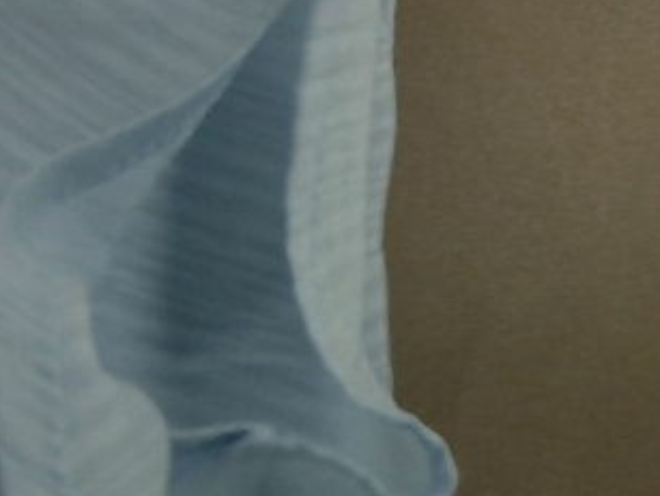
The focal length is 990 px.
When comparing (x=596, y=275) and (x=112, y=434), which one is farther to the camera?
(x=596, y=275)

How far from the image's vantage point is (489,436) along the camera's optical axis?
188mm

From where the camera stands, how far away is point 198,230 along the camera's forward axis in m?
0.18

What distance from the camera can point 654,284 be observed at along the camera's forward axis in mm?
202

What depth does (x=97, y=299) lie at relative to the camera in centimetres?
18.2

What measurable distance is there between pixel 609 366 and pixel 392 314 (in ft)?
0.15

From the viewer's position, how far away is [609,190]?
0.671ft

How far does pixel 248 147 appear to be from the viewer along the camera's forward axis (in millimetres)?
187

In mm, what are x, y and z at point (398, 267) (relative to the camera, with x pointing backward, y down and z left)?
(-192, 4, -13)

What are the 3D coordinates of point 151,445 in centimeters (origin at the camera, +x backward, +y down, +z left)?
(-17.5, 3.3, 3.0)

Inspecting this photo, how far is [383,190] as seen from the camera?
195 mm

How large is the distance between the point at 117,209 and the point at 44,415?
3.8cm

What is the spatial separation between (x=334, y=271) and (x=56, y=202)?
5.0cm

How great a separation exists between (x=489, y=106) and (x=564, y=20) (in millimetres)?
28

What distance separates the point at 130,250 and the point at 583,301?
89 mm

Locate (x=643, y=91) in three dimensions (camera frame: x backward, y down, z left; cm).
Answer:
(-21.2, -3.5, -6.9)

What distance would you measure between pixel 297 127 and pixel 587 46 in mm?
70

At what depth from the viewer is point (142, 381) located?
180 millimetres

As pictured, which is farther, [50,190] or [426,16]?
[426,16]

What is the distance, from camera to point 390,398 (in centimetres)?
18.5
